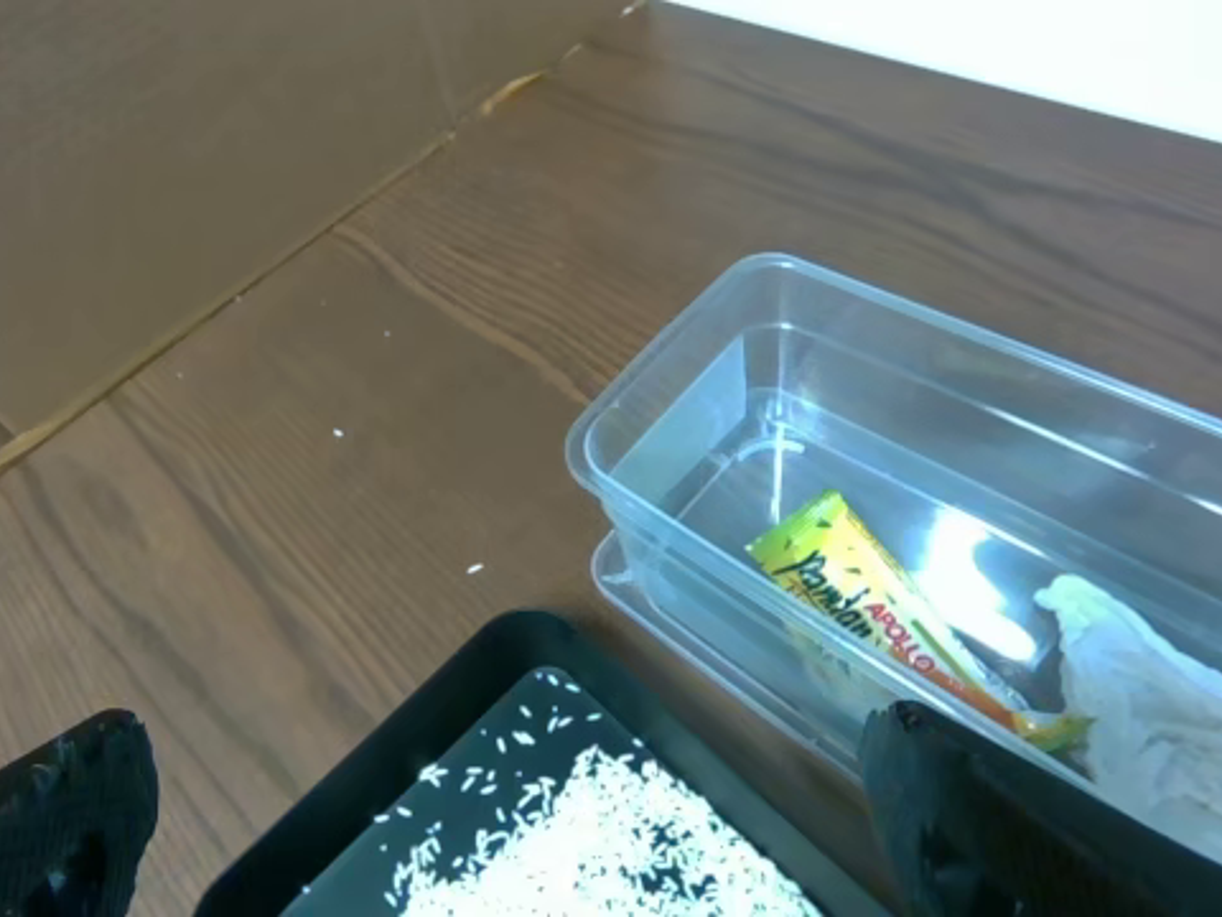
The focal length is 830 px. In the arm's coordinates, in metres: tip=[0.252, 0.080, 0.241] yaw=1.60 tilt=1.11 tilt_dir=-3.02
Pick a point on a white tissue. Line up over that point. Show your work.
White tissue: pixel (1185, 737)
Spot straight below the gripper: below the image
Error right in the image ≈ 0.188 m
Error up in the image ≈ 0.059 m
Image right, in the arm's axes = (cos(yaw), sin(yaw)) = (cos(1.60), sin(1.60)) = (-0.029, 1.000)
Image up, in the arm's axes = (-sin(yaw), cos(yaw)) = (-1.000, -0.029)
Move = error right × image right + error up × image up = 0.188 × (-0.029, 1.000) + 0.059 × (-1.000, -0.029) = (-0.064, 0.186) m
New position = tip + move = (0.252, 0.080) + (-0.064, 0.186) = (0.188, 0.266) m
Distance to move = √((-0.064)² + 0.186²) = 0.197 m
Lined up to begin with (within 0.02 m)? 0.197 ≥ 0.02, so no
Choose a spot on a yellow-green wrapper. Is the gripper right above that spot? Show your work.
Yellow-green wrapper: pixel (841, 592)
Spot straight below the gripper: below the image
Error right in the image ≈ 0.098 m
Error up in the image ≈ 0.129 m
Image right, in the arm's axes = (cos(yaw), sin(yaw)) = (cos(1.60), sin(1.60)) = (-0.029, 1.000)
Image up, in the arm's axes = (-sin(yaw), cos(yaw)) = (-1.000, -0.029)
Move = error right × image right + error up × image up = 0.098 × (-0.029, 1.000) + 0.129 × (-1.000, -0.029) = (-0.132, 0.094) m
New position = tip + move = (0.252, 0.080) + (-0.132, 0.094) = (0.120, 0.174) m
Distance to move = √((-0.132)² + 0.094²) = 0.162 m
Lined up (within 0.02 m)? 0.162 ≥ 0.02, so no
